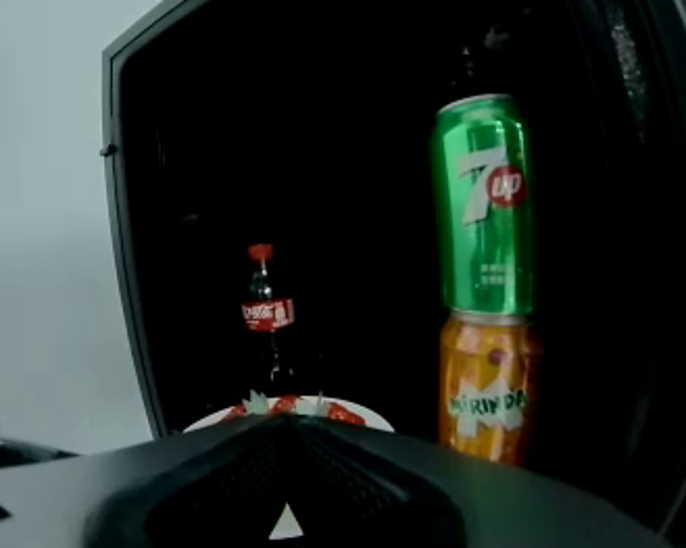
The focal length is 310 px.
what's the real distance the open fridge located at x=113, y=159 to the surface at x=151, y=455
272mm

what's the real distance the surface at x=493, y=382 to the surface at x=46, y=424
680mm

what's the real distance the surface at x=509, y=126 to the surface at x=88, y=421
750mm

